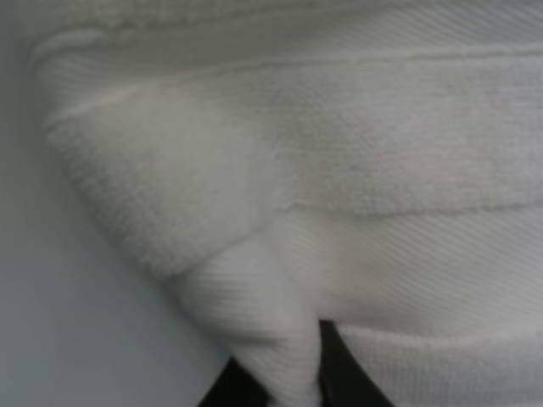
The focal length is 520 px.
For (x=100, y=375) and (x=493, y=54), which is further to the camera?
(x=100, y=375)

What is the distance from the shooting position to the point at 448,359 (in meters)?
0.11

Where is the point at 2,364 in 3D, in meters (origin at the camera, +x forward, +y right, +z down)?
(0.118, -0.061, 0.036)

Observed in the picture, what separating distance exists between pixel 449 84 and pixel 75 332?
0.09 m

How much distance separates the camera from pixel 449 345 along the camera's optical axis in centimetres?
10.9

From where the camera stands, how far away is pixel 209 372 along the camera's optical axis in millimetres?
117

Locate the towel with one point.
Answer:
(340,153)

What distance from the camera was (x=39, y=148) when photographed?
0.10 m

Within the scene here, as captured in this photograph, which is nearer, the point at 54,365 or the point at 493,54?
the point at 493,54

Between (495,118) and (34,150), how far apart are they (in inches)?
3.52

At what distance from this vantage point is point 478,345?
0.357 feet

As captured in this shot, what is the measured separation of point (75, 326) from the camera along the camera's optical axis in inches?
4.50

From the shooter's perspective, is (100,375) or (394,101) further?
(100,375)

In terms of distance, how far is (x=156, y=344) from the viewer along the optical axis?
0.12m

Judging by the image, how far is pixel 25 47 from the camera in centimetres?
9.5

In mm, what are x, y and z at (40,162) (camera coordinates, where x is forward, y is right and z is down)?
(102, -46, -8)
